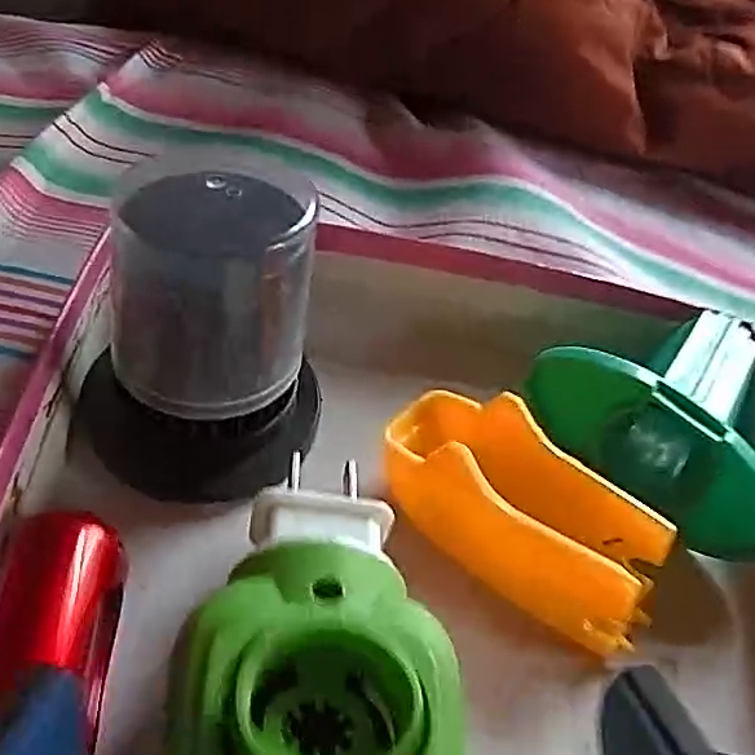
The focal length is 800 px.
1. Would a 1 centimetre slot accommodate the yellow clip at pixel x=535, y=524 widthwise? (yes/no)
No.
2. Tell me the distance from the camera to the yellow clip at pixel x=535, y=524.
Its depth is about 15.6 centimetres.
